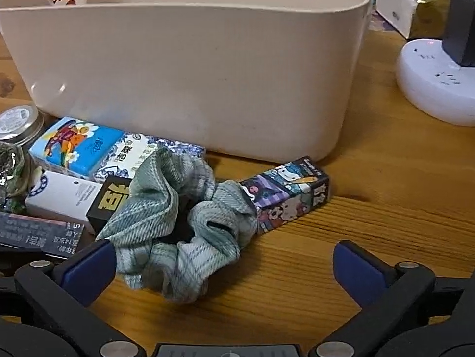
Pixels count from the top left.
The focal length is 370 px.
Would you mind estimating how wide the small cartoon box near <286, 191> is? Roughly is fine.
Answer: 3 centimeters
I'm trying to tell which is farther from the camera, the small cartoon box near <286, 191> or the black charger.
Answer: the black charger
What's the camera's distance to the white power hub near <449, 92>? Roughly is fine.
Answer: 26 centimeters
